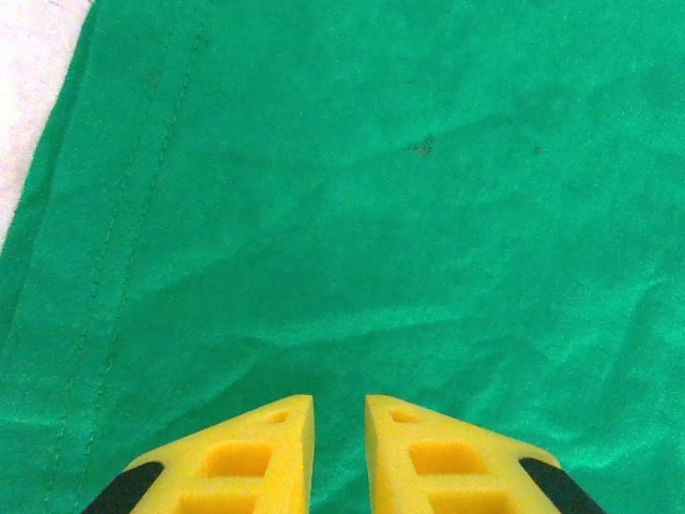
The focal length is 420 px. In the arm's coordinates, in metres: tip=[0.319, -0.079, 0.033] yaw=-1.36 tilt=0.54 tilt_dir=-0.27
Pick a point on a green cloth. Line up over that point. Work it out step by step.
Green cloth: pixel (239, 236)
Where the gripper would land: (325, 399)
Gap right in the image ≈ -0.021 m
Gap up in the image ≈ 0.040 m
Image right, in the arm's axes = (cos(yaw), sin(yaw)) = (cos(-1.36), sin(-1.36)) = (0.209, -0.978)
Image up, in the arm's axes = (-sin(yaw), cos(yaw)) = (0.978, 0.209)
Move = gap right × image right + gap up × image up = -0.021 × (0.209, -0.978) + 0.040 × (0.978, 0.209) = (0.035, 0.029) m
Goal = tip + move = (0.319, -0.079) + (0.035, 0.029) = (0.354, -0.050) m
Length of the move = √(0.035² + 0.029²) = 0.045 m
Lined up to begin with (within 0.02 m)? 0.045 ≥ 0.02, so no
